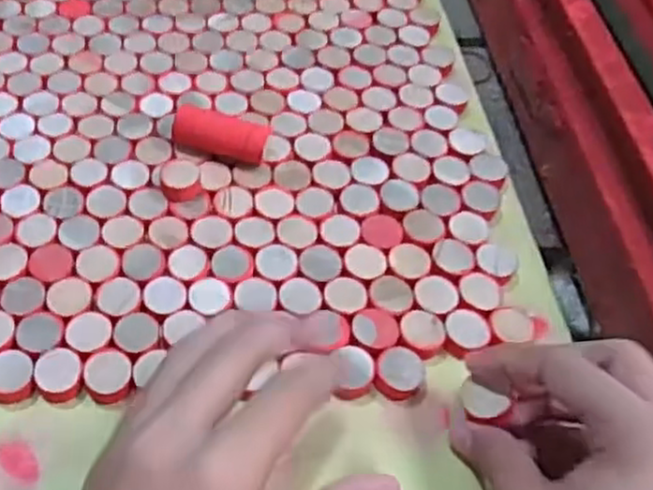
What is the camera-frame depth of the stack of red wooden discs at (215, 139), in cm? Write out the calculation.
Edge pixels: (173, 121), (265, 148)
Physical size parallel to the image plane: about 5.4 cm
Size in the image = sqrt((265 - 173)^2 + (148 - 121)^2) = 96 px
Focal length: about 730 px
Depth = focal length * physical size / size in the image = 730 * 5.4 / 96 = 41.1 cm
